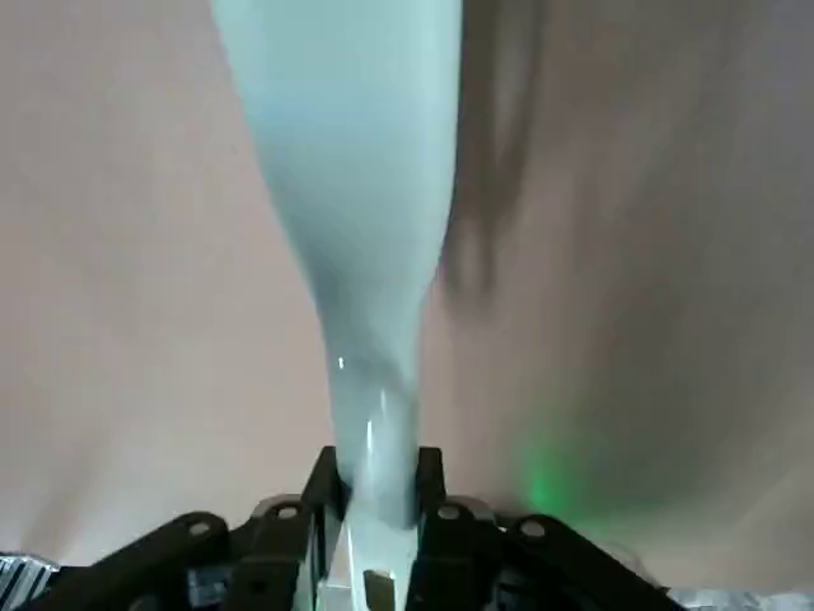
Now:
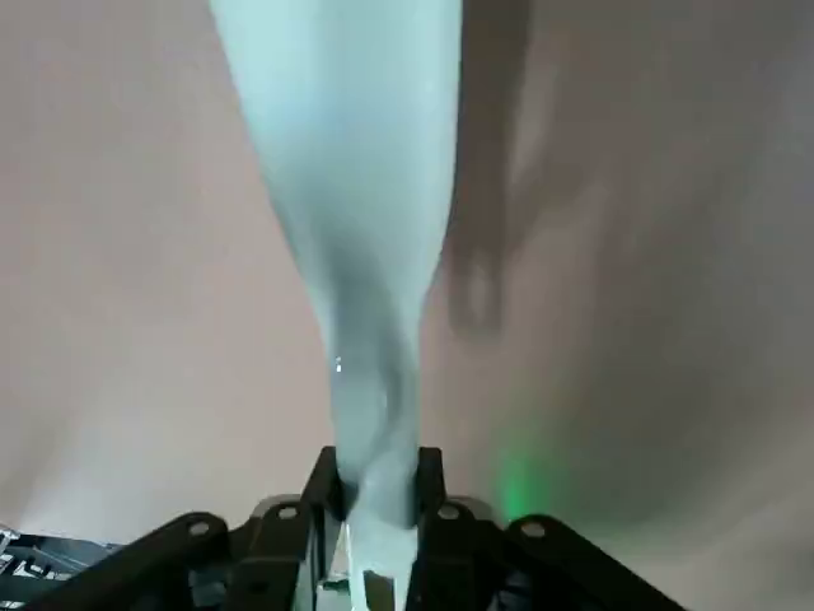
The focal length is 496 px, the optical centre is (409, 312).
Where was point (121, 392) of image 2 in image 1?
[149, 411]
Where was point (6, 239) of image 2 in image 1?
[40, 270]
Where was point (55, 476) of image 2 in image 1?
[89, 503]
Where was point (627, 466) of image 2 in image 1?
[642, 450]
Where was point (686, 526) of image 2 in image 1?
[709, 509]
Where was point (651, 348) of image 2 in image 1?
[649, 326]
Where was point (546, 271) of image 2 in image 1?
[539, 258]
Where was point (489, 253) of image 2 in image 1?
[483, 245]
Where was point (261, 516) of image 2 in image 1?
on the gripper
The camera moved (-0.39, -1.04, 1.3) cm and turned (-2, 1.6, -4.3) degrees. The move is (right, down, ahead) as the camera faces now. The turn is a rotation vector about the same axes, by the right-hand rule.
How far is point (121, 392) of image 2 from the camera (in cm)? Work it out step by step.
In image 1: (149, 411)
Lens distortion: small
Corrected for the turn = (149, 411) rotated by (2, -1.6, 4.3) degrees = (126, 374)
Shift in y = 374 − 392 = -18 px
Pixels from centre = 374 − 312 = 62 px
Depth = (focal length × move down − pixels from centre × move ahead) / shift = (496 × (-1.04) − 62 × 1.3) / (-18) = (-515.84 − 80.6) / (-18) = -596.44 / (-18) = 33.1 cm
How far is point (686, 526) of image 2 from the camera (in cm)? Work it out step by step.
In image 1: (709, 509)
Lens distortion: small
Corrected for the turn = (709, 509) rotated by (2, -1.6, 4.3) degrees = (672, 507)
Shift in y = 507 − 526 = -19 px
Pixels from centre = 507 − 312 = 195 px
Depth = (focal length × move down − pixels from centre × move ahead) / shift = (496 × (-1.04) − 195 × 1.3) / (-19) = (-515.84 − 253.5) / (-19) = -769.34 / (-19) = 40.5 cm
